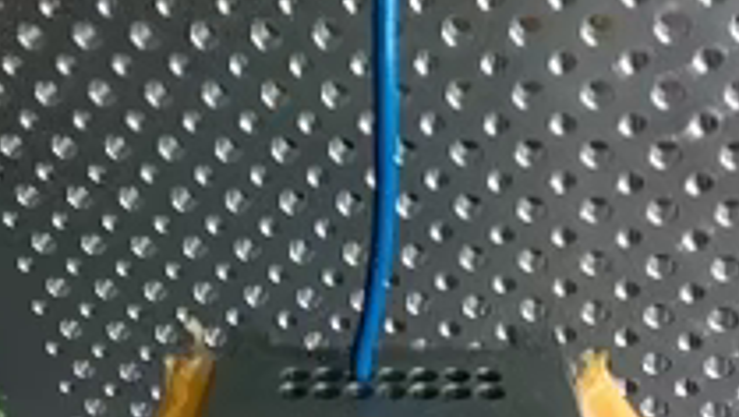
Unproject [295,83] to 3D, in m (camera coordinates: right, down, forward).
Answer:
(-0.023, -0.039, 0.335)

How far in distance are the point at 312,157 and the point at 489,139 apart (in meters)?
0.059

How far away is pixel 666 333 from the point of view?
1.153 feet

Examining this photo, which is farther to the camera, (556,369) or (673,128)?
(673,128)

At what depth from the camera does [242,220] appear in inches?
14.47

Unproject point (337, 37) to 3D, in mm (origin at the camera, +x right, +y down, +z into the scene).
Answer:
(-10, -52, 328)

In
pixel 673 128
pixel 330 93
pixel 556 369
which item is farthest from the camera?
pixel 330 93

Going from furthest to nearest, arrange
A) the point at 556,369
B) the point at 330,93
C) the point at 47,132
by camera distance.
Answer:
the point at 47,132 > the point at 330,93 > the point at 556,369

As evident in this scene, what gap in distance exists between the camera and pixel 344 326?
0.382 m

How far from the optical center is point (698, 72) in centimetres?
30.4

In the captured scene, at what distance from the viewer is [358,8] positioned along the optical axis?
0.320 m

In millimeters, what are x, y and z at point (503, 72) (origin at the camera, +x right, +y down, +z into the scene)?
(40, -40, 318)

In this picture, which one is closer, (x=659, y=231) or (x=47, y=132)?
(x=659, y=231)

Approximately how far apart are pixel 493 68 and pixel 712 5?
64 mm

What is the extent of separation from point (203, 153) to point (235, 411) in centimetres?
23.9

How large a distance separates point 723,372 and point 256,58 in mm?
186

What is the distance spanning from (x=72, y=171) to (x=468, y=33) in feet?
0.491

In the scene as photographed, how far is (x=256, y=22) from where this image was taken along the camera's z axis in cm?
32.8

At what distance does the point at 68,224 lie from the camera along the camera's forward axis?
0.387m

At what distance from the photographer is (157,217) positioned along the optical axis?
37.6 centimetres

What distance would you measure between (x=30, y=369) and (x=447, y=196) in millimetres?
197

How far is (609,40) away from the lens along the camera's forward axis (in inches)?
12.02
